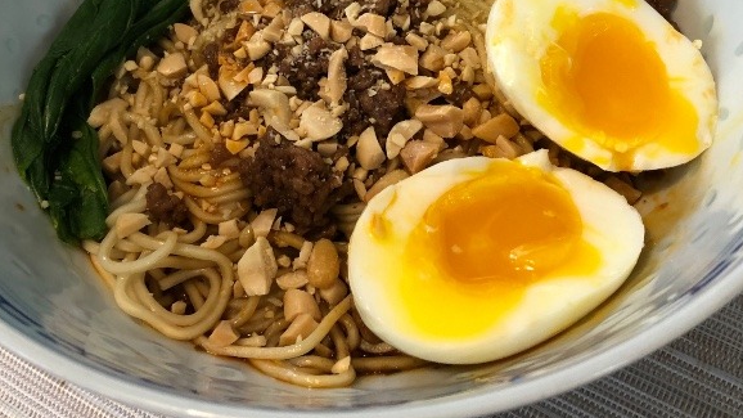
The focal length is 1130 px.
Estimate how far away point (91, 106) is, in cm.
24.1
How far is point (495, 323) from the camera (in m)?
0.19
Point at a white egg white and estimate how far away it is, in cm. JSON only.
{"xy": [523, 305], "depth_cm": 19.3}
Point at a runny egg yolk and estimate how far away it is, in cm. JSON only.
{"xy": [490, 250], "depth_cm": 20.7}
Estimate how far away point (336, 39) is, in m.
0.24
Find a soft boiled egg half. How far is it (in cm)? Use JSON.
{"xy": [487, 256], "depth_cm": 20.6}
